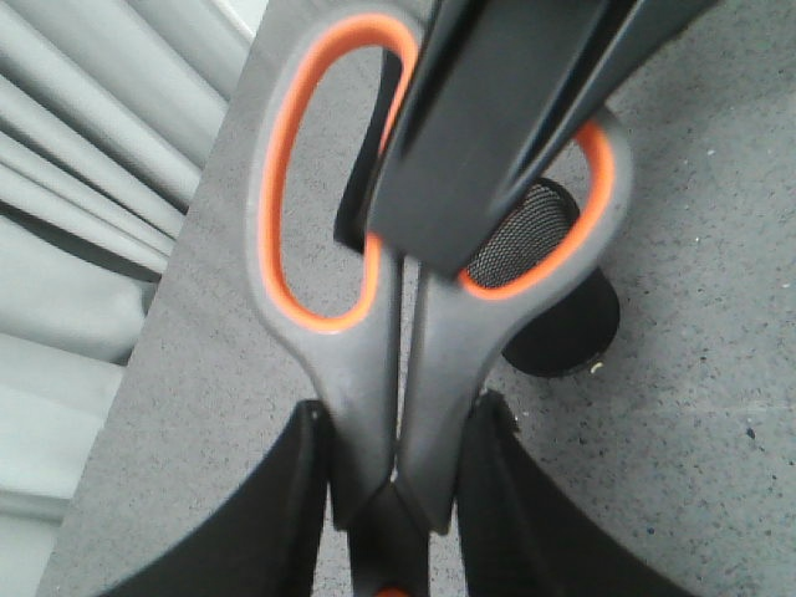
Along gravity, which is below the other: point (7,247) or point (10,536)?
Point (10,536).
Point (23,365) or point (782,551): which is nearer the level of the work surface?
Point (782,551).
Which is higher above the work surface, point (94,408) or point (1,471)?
Point (1,471).
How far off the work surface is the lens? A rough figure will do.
Approx. 35 centimeters.
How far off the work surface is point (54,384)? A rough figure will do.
Approx. 6 centimeters.
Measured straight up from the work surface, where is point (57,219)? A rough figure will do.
Approx. 12 centimeters.
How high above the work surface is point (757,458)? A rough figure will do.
Approx. 0 centimeters.
